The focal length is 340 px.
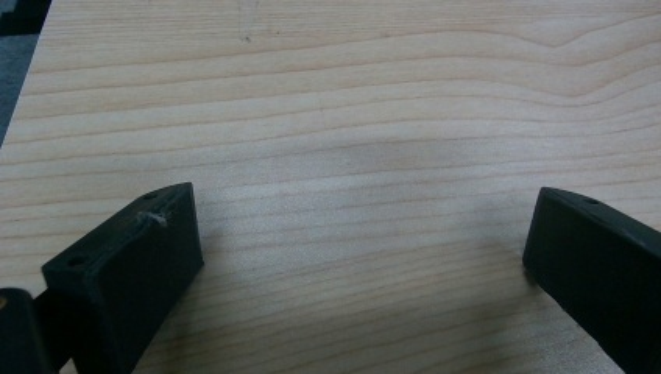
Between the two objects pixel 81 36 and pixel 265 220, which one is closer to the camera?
pixel 265 220

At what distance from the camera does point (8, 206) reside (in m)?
0.103

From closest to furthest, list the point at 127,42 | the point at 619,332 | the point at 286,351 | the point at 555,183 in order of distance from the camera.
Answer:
the point at 619,332 → the point at 286,351 → the point at 555,183 → the point at 127,42

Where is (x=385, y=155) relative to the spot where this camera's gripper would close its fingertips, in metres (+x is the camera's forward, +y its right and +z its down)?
(0.000, 0.008, -0.013)

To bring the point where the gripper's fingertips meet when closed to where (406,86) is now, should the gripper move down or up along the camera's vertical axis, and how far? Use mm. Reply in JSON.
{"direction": "up", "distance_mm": 39}

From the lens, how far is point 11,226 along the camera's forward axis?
0.331 feet

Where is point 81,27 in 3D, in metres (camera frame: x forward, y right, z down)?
(0.136, -0.101, -0.065)

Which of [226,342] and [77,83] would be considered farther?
[77,83]

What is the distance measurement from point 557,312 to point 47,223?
149 millimetres

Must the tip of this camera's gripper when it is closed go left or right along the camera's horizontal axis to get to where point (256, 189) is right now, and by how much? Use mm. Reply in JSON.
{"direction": "left", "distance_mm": 33}

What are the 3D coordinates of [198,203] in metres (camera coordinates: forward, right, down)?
(0.105, -0.041, 0.005)

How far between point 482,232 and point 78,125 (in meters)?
0.138

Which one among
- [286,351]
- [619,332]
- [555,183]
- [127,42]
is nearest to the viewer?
[619,332]

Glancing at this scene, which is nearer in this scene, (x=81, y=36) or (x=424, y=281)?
(x=424, y=281)

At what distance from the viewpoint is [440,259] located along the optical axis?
0.097 m

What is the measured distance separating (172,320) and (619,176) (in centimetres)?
14.2

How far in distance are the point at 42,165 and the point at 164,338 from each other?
0.072 meters

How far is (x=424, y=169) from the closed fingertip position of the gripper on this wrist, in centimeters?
2.2

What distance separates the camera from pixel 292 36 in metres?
0.134

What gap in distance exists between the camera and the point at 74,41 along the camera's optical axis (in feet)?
0.435

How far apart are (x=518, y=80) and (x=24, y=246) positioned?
17.2 centimetres

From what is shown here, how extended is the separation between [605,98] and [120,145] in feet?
0.561

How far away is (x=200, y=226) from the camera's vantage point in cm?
10.1

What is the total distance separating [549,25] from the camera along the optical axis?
0.137 metres

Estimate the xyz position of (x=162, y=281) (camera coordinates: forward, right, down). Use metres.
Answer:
(0.070, -0.035, 0.020)

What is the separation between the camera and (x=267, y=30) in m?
0.135

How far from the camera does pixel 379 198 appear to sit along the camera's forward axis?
4.14 inches
